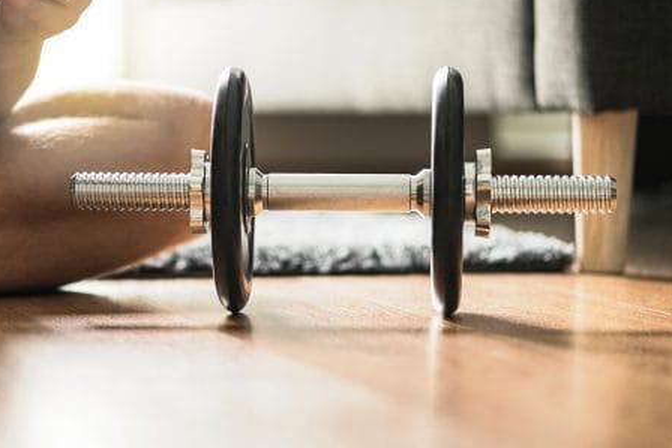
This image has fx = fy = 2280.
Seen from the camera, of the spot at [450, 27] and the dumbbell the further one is the spot at [450, 27].
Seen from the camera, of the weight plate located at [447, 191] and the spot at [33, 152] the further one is the spot at [33, 152].
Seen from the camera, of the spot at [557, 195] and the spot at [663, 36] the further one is the spot at [663, 36].
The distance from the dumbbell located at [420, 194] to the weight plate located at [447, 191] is 0.3 ft.
